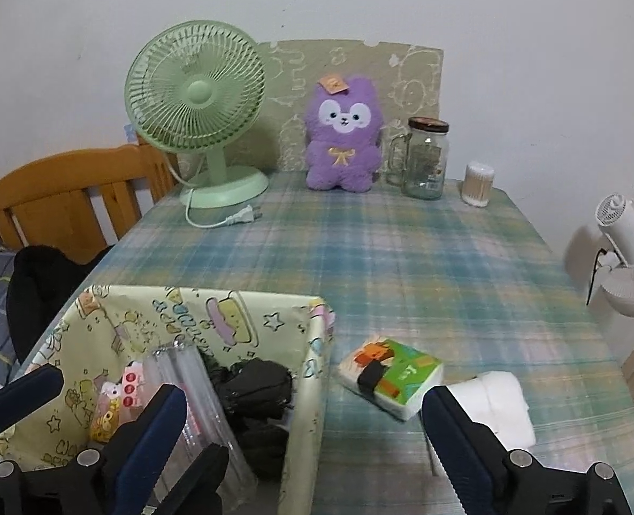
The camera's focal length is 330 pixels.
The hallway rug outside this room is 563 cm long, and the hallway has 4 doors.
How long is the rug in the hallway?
The hallway rug is 563 cm long.
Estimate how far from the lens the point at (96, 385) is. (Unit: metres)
0.213m.
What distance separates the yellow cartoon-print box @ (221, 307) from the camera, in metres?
0.216m.
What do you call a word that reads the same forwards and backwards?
A palindrome
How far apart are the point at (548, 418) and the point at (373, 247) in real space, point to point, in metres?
0.301m.
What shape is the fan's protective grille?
The fan's grille is round.
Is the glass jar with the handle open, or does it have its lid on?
The glass jar has its lid on.
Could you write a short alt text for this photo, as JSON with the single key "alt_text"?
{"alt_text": "A table with a plaid cover holding a green fan, a purple plush toy, a glass jar and a cartoon-print bin, with dark gripper fingers in the foreground."}
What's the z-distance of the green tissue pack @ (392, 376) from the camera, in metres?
0.230m.
